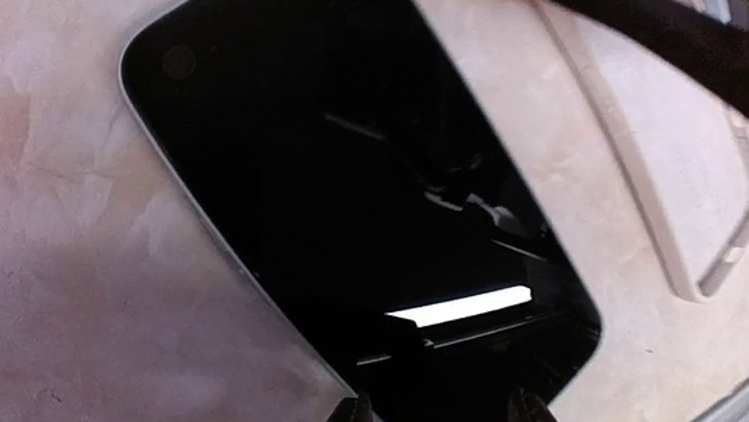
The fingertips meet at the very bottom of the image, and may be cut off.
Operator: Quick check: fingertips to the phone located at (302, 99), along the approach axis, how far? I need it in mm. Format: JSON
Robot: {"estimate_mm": 44}
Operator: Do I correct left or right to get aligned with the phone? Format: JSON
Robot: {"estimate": "left"}
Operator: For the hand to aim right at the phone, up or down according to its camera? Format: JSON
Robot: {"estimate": "up"}
